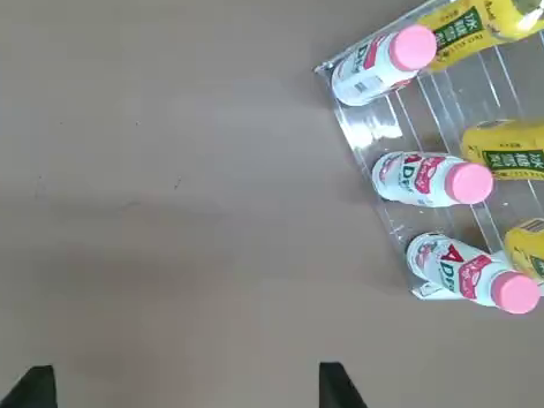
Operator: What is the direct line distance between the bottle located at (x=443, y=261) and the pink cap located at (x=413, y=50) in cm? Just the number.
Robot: 25.4
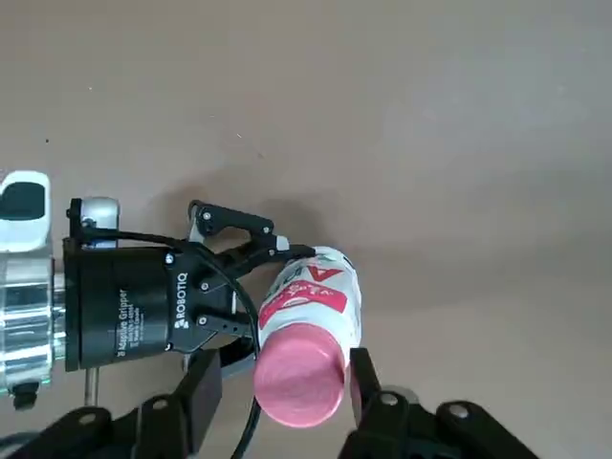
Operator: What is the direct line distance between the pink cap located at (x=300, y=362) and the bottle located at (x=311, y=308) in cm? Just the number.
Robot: 3.1
